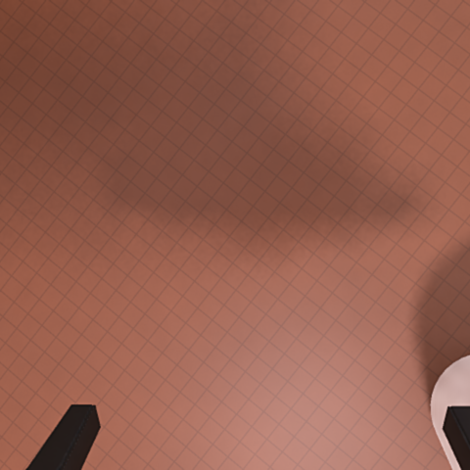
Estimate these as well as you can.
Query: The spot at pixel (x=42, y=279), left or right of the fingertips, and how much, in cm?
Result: 13.7 left
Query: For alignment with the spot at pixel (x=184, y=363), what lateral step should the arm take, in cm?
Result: 5.0 left
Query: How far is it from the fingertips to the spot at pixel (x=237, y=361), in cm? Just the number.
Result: 11.8
